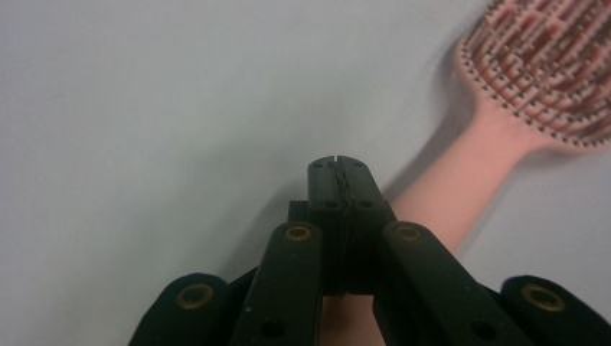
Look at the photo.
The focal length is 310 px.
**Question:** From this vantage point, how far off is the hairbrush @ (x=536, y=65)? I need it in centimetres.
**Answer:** Roughly 11 centimetres from the viewpoint.

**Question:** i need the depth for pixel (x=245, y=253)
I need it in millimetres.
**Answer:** About 121 millimetres from the camera.

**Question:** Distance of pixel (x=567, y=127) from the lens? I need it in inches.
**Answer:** Roughly 4 inches from the viewpoint.

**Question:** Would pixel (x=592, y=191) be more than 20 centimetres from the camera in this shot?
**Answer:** no

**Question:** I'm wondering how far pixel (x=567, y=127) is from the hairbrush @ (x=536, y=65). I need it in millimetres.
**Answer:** About 26 millimetres, straight-line.

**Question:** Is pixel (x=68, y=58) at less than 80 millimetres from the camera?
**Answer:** no

